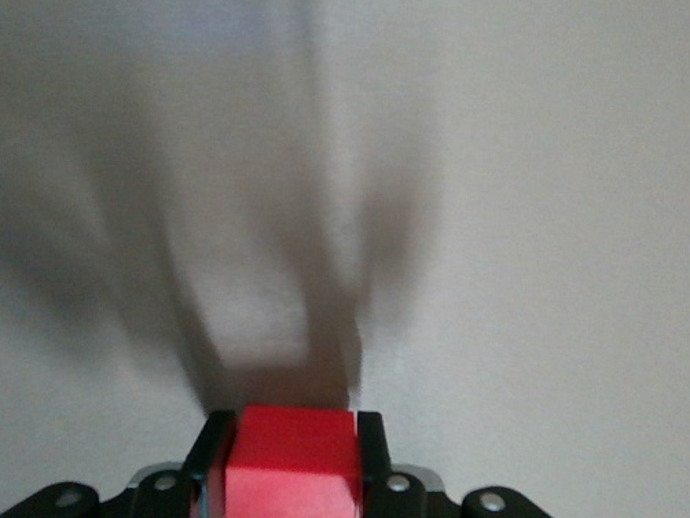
The camera is separated from the red cube at pixel column 289, row 492 by 13.4 cm.
Measured point to point, the red cube at pixel column 289, row 492 and the point at column 682, row 146 are 14.3 cm apart.
Between the point at column 487, row 363 and the point at column 248, row 221, the one more in the foreground is the point at column 248, row 221.
